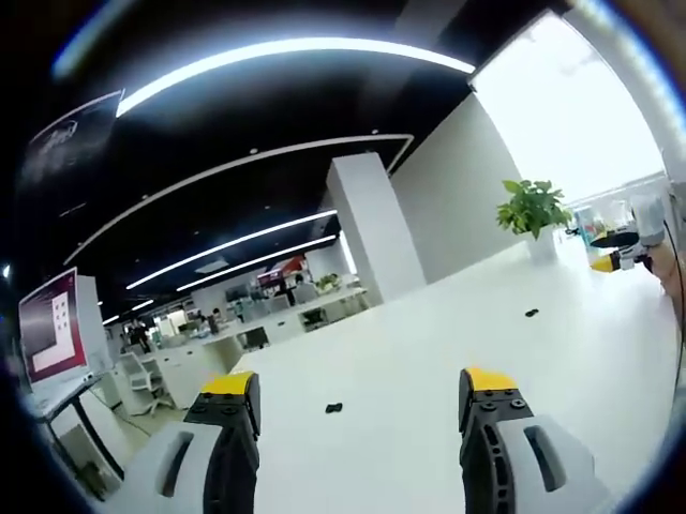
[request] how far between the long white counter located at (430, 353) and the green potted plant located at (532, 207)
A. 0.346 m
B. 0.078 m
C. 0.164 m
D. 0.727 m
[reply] D.
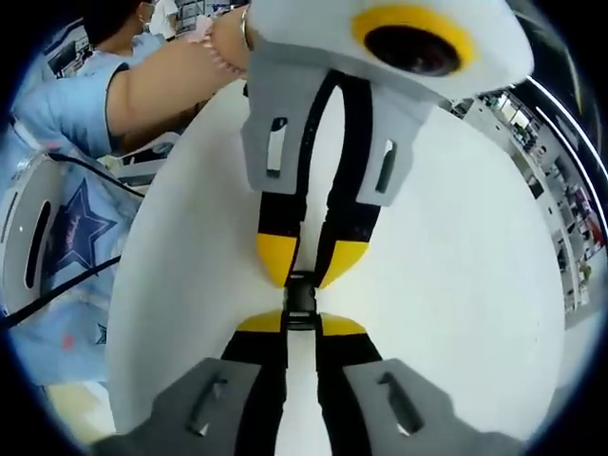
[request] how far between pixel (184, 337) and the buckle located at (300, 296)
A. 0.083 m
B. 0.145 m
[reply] A.
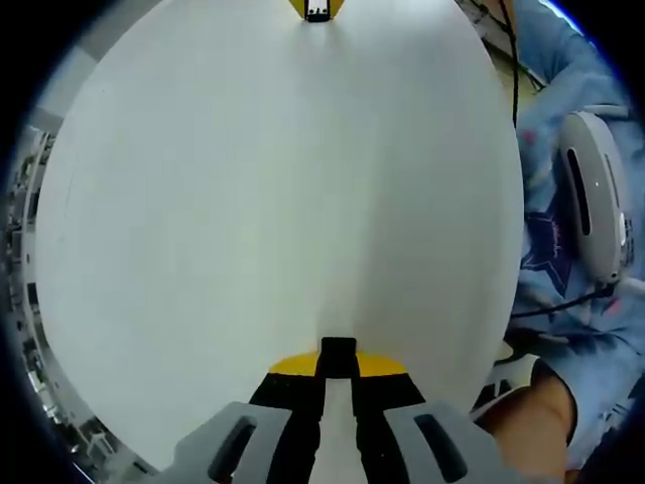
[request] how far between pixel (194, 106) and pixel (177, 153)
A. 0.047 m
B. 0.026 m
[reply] A.
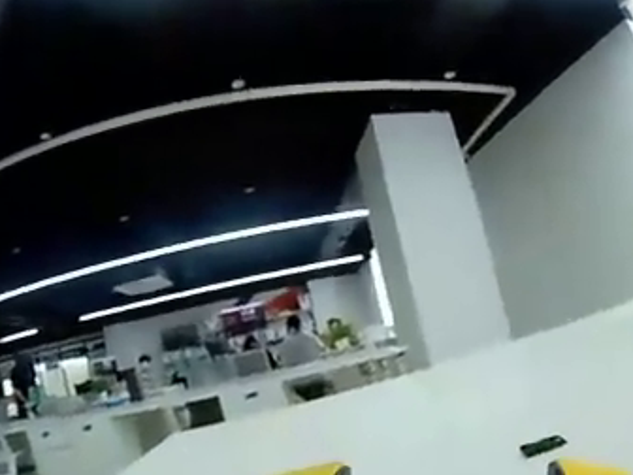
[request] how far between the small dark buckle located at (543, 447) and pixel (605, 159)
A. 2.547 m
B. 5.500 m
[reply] A.
